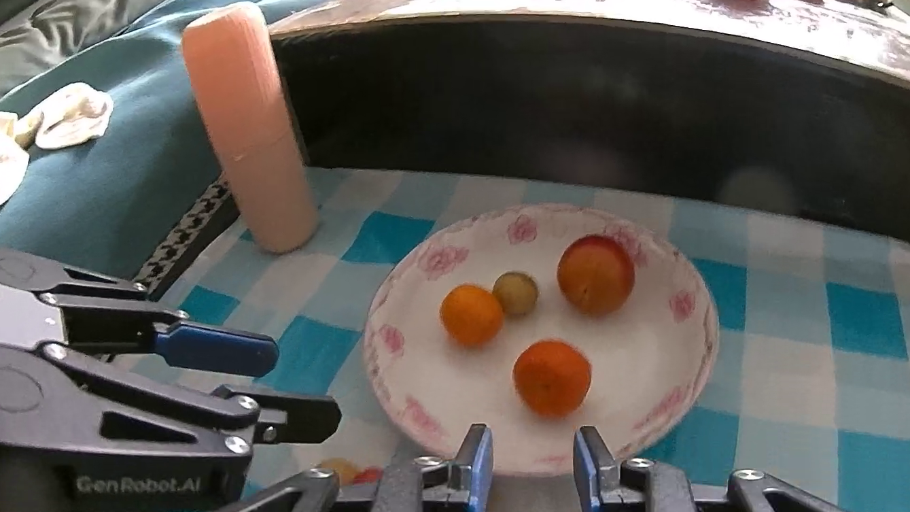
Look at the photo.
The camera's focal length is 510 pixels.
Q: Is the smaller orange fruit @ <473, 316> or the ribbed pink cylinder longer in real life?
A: The ribbed pink cylinder.
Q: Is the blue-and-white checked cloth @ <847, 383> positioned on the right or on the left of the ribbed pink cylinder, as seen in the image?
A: Right.
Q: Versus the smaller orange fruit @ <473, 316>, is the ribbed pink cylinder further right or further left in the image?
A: Left.
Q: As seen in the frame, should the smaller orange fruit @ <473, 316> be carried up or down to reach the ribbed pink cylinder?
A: Up.
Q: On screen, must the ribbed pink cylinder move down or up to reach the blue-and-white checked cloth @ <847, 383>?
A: Down.
